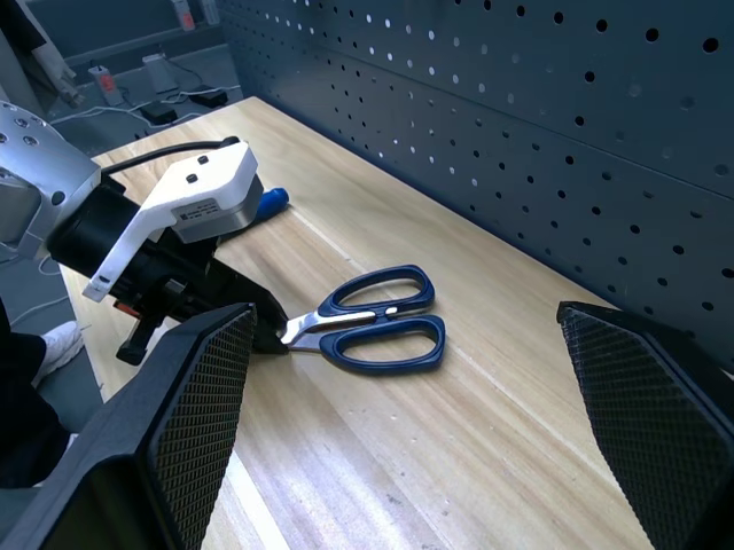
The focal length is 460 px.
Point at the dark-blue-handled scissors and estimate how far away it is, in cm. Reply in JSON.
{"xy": [385, 320], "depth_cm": 30.0}
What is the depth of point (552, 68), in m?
0.244
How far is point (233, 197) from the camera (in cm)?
21.2
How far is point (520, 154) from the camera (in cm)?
29.5
